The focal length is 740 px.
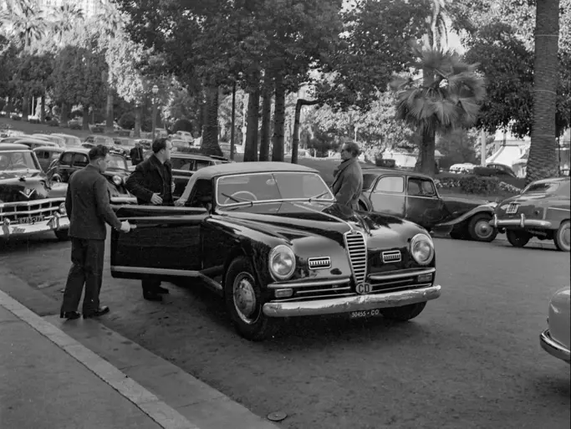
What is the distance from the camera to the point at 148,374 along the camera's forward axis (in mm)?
5953

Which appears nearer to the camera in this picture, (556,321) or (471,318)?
(556,321)

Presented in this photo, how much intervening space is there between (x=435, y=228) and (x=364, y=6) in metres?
17.4

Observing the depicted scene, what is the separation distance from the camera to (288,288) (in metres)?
6.33

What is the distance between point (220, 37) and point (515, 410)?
84.6 feet

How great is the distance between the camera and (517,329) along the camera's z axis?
734cm

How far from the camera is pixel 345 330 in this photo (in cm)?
727

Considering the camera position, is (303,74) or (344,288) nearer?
(344,288)

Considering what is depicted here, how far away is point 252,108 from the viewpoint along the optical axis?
34031 millimetres

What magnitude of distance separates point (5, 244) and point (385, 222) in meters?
8.80

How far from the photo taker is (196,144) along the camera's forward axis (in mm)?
77188

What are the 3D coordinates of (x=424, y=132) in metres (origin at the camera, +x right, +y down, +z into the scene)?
(5.49, -3.24, 29.34)

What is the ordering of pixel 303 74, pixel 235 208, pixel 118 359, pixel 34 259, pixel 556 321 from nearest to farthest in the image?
pixel 556 321, pixel 118 359, pixel 235 208, pixel 34 259, pixel 303 74

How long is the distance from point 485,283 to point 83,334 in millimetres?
5425

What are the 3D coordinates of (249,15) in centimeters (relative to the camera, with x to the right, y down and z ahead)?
(-146, -807, 3008)

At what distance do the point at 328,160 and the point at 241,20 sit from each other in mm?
35632

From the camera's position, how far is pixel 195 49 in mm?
30844

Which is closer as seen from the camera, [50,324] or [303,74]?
[50,324]

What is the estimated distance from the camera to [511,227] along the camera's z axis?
1500 centimetres

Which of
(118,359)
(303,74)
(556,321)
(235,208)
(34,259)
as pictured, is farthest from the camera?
(303,74)

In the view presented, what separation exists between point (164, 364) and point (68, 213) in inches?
96.8

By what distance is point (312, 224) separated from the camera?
688 cm

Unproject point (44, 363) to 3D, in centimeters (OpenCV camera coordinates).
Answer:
(-197, 122, 607)
